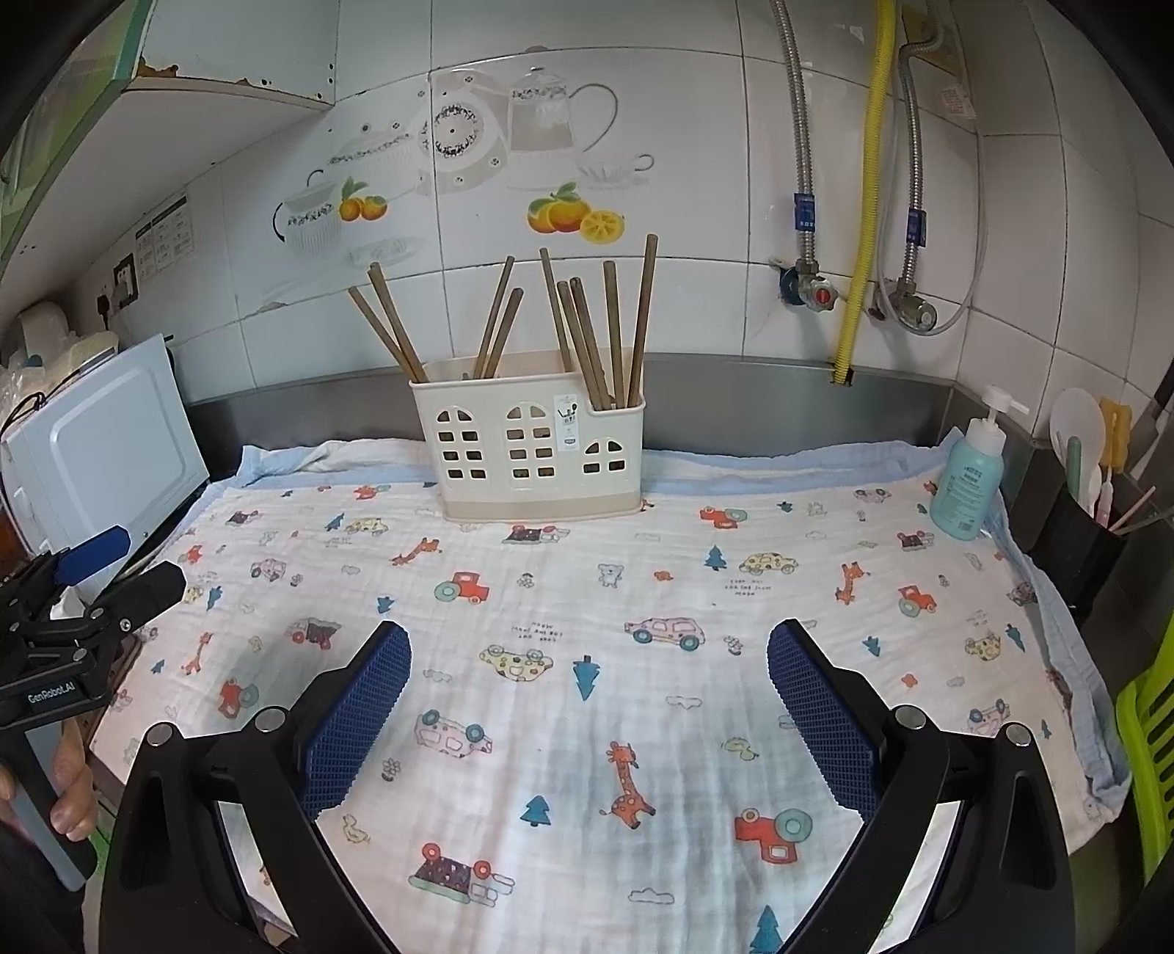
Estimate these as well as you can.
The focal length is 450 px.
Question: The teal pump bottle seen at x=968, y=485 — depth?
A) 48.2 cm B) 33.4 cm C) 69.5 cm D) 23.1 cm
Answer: B)

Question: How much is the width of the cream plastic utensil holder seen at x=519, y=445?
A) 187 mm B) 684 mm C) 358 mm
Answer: A)

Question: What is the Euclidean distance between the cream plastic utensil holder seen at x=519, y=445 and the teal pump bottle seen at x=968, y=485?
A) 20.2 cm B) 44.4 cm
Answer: B)

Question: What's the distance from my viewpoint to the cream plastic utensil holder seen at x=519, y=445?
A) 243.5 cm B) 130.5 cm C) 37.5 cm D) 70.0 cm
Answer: C)

